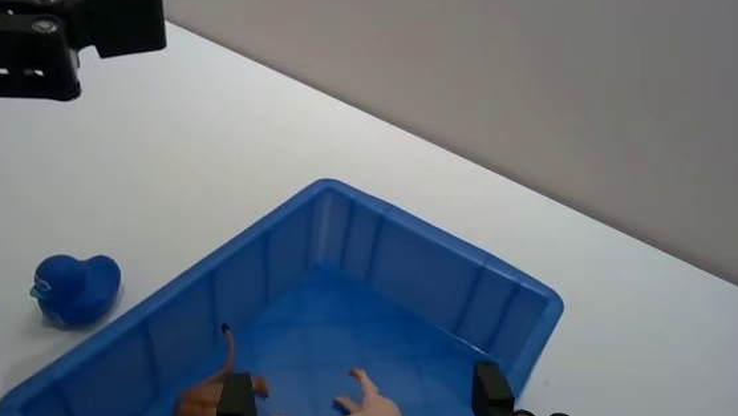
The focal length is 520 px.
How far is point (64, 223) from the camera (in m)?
0.403
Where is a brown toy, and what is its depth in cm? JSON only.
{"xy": [199, 406], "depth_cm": 27.2}
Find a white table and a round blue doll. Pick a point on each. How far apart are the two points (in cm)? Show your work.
White table: pixel (191, 156), depth ≈ 48.8 cm
Round blue doll: pixel (77, 290), depth ≈ 31.5 cm
Offset across the image ≈ 11.3 cm
Depth offset = 48.8 - 31.5 = 17.3 cm
Straight-line distance = √(offset across the image² + depth offset²) = √(11.3² + 17.3²) = 20.7 cm
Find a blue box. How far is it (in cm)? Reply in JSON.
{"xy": [458, 281], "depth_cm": 33.7}
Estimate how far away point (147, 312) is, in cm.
25.9
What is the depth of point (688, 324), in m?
0.411
